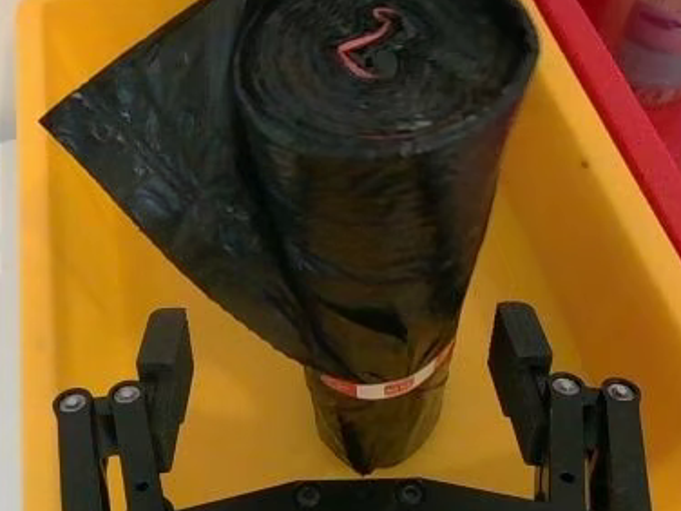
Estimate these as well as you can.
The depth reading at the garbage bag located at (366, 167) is 10.0 cm.
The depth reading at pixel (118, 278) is 28.0 cm.
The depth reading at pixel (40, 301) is 20.1 cm.
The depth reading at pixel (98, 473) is 13.3 cm.
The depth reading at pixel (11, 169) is 32.3 cm.
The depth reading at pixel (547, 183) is 24.7 cm.
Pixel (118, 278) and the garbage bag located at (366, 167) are 20.3 cm apart.
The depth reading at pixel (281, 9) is 11.6 cm.
